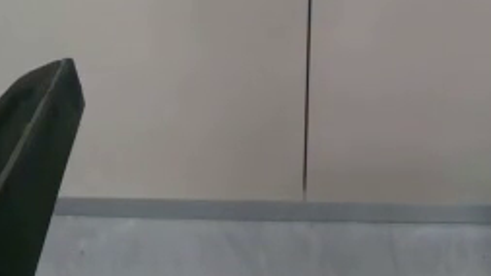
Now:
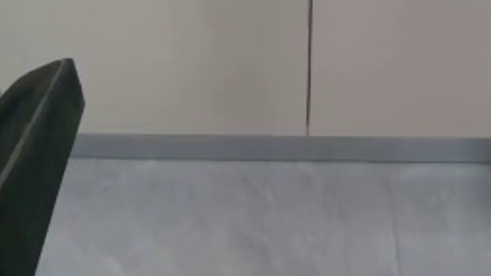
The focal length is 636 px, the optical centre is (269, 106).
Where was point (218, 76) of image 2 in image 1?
[204, 142]
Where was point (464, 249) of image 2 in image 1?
out of view
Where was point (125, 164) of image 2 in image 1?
[104, 223]
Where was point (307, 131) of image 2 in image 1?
[304, 196]
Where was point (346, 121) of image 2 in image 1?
[347, 188]
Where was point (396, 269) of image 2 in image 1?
out of view
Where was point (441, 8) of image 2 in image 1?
[457, 74]
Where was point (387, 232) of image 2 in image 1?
out of view
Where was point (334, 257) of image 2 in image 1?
out of view
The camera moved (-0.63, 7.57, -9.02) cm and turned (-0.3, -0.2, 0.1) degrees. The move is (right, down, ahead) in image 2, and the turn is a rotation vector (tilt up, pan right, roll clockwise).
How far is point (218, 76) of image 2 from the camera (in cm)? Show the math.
Same point in image 1: (204, 142)
Lens distortion: small
Without the rotation = (204, 142) rotated by (0.3, 0.2, -0.1) degrees = (206, 139)
Parallax in y = 139 - 76 = 63 px
Pixels from centre = 139 - 106 = 33 px
Depth = (focal length × move down - pixels from centre × move ahead) / parallax = (636 × 7.57 - 33 × (-9.02)) / 63 = (4814.52 - (-297.66)) / 63 = 5112.18 / 63 = 81.1 cm
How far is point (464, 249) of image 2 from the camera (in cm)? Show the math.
Same point in image 1: out of view, so can't triangulate
Depth ≈ 89.4 cm
